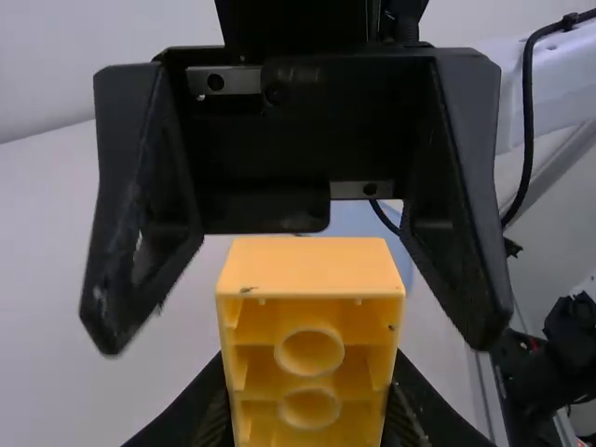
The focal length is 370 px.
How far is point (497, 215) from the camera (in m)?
0.08
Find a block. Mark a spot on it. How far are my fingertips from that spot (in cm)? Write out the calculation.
Where the fingertips would meet: pixel (307, 359), depth ≈ 9.5 cm
Block: pixel (310, 279), depth ≈ 6.2 cm
Ahead = object depth - fingertip depth = 6.2 - 9.5 = -3.3 cm
Right of the fingertips ≈ 0.0 cm
Down from the fingertips ≈ -2.5 cm
Distance = √(ahead² + right² + down²) = √((-3.3)² + 0.0² + (-2.5)²) = 4.1 cm
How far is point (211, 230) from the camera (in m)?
0.14
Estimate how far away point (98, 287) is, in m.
0.07
